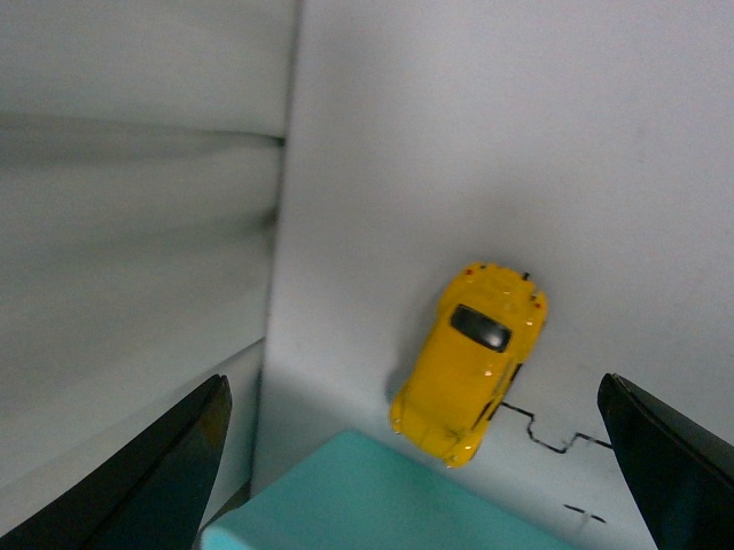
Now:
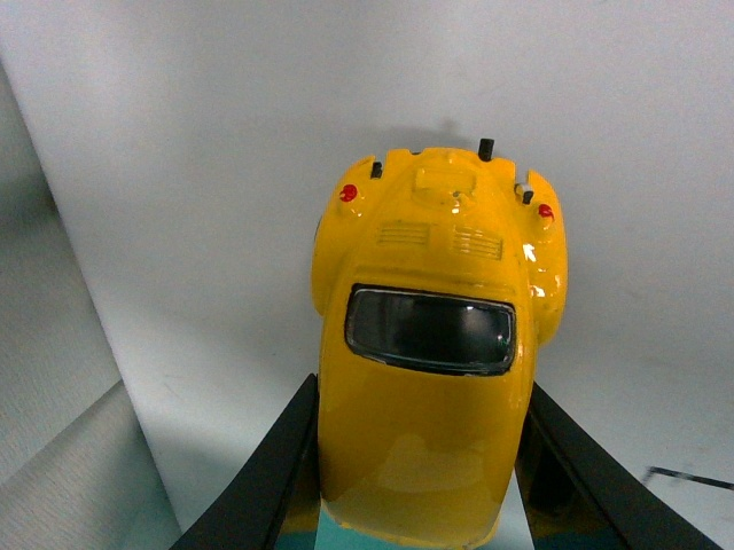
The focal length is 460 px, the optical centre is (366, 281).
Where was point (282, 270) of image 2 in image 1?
[396, 284]
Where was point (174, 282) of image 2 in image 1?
[329, 280]
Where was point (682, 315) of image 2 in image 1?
[595, 341]
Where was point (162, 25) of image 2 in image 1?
[374, 158]
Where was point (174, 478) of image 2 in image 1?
[269, 416]
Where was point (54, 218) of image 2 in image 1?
[269, 232]
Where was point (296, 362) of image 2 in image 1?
[387, 339]
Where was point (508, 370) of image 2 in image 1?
moved
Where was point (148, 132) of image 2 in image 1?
[347, 201]
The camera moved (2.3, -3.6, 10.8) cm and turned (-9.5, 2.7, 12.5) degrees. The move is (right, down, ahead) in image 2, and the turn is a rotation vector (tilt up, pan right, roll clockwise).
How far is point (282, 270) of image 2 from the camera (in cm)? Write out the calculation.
Same point in image 1: (396, 284)
Lens distortion: small
With the camera's turn undone = (396, 284) rotated by (9.5, -2.7, -12.5) degrees = (366, 203)
Parallax in x = 366 - 282 = 84 px
Pixels from centre = 366 - 366 = 0 px
Depth = (focal length * move right - pixels from centre * move ahead) / parallax = (460 * 2.3 - 0 * 10.8) / 84 = (1058 - 0) / 84 = 1058 / 84 = 12.6 cm
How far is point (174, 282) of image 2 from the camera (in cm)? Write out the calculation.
Same point in image 1: (329, 280)
Lens distortion: small
With the camera's turn undone = (329, 280) rotated by (9.5, -2.7, -12.5) degrees = (299, 214)
Parallax in x = 299 - 174 = 125 px
Pixels from centre = 299 - 366 = -67 px
Depth = (focal length * move right - pixels from centre * move ahead) / parallax = (460 * 2.3 - (-67) * 10.8) / 125 = (1058 - (-723.6)) / 125 = 1781.6 / 125 = 14.3 cm
